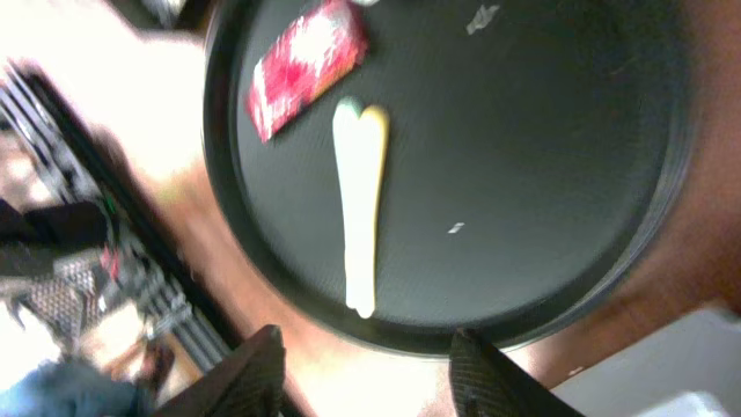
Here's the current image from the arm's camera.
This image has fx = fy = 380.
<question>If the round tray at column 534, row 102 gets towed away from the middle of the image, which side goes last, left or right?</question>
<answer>left</answer>
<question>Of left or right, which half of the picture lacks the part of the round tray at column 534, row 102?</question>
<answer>left</answer>
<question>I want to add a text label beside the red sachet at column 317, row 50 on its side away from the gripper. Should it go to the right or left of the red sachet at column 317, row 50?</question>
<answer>left</answer>
